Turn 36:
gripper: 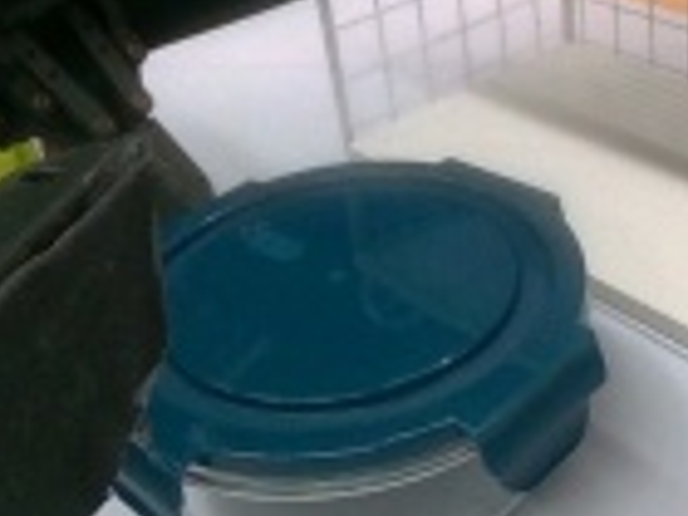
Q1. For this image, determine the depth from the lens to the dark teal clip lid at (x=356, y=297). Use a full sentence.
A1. The range from the camera to the dark teal clip lid at (x=356, y=297) is 318 millimetres.

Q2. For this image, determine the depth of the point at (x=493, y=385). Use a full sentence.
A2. The camera's distance to the point at (x=493, y=385) comes out to 278 millimetres.

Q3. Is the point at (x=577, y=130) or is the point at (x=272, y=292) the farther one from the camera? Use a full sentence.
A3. Of the point at (x=577, y=130) and the point at (x=272, y=292), the more distant from the viewpoint is the point at (x=577, y=130).

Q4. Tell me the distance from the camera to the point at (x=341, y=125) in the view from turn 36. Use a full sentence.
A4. The camera's distance to the point at (x=341, y=125) in the view from turn 36 comes out to 564 millimetres.

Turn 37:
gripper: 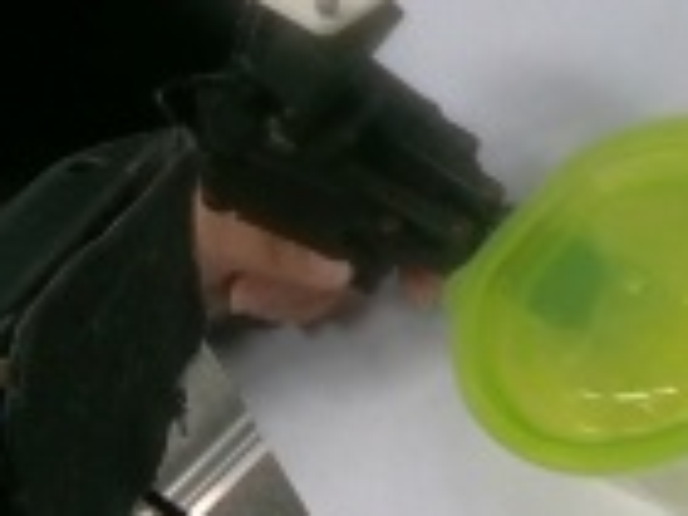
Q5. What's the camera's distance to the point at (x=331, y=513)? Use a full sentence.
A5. In camera coordinates, the point at (x=331, y=513) has a depth of 374 millimetres.

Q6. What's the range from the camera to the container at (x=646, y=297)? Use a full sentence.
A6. The container at (x=646, y=297) has a depth from the camera of 256 millimetres.

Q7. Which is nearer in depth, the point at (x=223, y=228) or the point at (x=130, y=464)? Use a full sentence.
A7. From the camera's viewpoint, the closer of the point at (x=223, y=228) and the point at (x=130, y=464) is the point at (x=130, y=464).

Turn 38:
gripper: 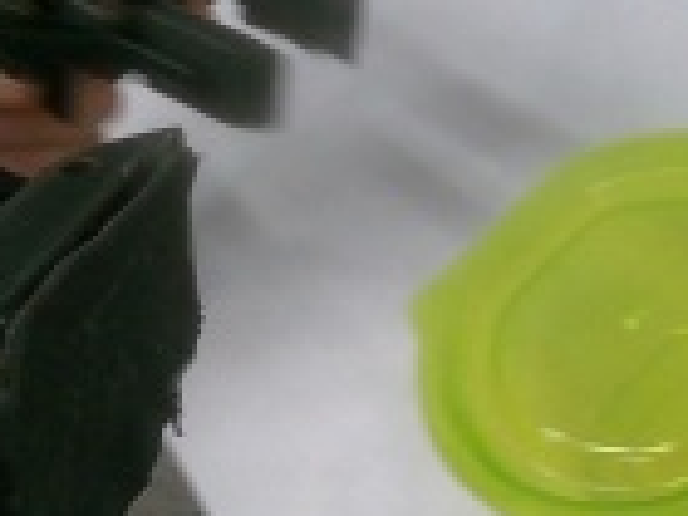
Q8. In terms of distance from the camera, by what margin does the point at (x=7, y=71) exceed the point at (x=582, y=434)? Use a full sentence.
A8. Relative to the point at (x=582, y=434), the point at (x=7, y=71) is further back by 97 millimetres.

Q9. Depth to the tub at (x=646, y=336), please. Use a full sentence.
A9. From where the picture was taken, the tub at (x=646, y=336) is about 228 millimetres away.

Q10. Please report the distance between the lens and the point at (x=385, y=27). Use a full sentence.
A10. The z-distance from the camera to the point at (x=385, y=27) is 488 millimetres.

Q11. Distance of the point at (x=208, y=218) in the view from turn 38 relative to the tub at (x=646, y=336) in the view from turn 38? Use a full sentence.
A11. The estimated distance from the point at (x=208, y=218) in the view from turn 38 to the tub at (x=646, y=336) in the view from turn 38 is 272 millimetres.

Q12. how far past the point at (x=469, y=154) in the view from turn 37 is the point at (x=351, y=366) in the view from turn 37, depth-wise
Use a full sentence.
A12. Subtracting the depth of the point at (x=469, y=154) in the view from turn 37 from that of the point at (x=351, y=366) in the view from turn 37 gives 67 millimetres.

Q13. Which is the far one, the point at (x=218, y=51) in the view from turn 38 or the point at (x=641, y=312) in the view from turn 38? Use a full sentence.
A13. Between the point at (x=641, y=312) in the view from turn 38 and the point at (x=218, y=51) in the view from turn 38, the one that lies farther from the camera is the point at (x=218, y=51) in the view from turn 38.

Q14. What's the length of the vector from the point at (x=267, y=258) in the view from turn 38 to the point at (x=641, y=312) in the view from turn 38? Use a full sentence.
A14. From the point at (x=267, y=258) in the view from turn 38 to the point at (x=641, y=312) in the view from turn 38 it is 218 millimetres.

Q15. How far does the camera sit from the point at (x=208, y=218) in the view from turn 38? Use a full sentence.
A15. The estimated depth of the point at (x=208, y=218) in the view from turn 38 from the camera is 469 millimetres.

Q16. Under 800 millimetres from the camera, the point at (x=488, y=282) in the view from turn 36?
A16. Yep.

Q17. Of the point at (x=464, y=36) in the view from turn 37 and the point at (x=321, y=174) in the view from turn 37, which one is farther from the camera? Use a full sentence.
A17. Of the two, the point at (x=321, y=174) in the view from turn 37 and the point at (x=464, y=36) in the view from turn 37, the farther is the point at (x=464, y=36) in the view from turn 37.

